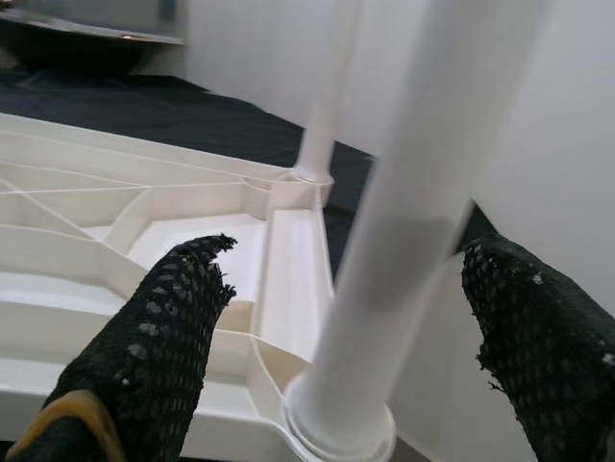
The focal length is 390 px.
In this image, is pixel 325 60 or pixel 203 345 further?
pixel 325 60

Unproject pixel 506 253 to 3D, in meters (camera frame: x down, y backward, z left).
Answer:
(0.006, -0.084, -0.043)

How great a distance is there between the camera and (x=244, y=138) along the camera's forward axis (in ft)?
2.608

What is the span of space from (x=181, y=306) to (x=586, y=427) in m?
0.069

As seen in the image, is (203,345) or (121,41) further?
(121,41)

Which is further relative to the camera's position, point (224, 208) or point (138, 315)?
point (224, 208)

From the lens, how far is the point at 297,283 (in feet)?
1.109

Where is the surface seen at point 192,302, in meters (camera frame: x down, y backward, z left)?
(0.015, -0.077, 0.023)

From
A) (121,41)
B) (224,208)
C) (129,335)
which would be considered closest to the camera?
(129,335)

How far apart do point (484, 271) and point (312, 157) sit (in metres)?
0.449

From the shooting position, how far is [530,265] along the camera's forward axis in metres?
0.077

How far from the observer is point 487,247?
9.0 cm

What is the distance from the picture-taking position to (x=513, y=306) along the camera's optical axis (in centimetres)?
7.7

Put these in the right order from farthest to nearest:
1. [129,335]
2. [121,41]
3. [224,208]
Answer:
1. [121,41]
2. [224,208]
3. [129,335]

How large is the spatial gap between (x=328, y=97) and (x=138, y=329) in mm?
468

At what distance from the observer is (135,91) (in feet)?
2.833

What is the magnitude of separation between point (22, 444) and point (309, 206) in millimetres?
448

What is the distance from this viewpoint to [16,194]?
12.02 inches

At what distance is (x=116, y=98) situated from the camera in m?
0.828

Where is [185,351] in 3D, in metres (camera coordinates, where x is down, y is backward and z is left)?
(0.023, -0.071, 0.022)

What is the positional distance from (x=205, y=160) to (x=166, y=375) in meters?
0.469

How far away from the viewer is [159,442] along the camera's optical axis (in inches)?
2.46

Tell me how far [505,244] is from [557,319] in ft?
0.083
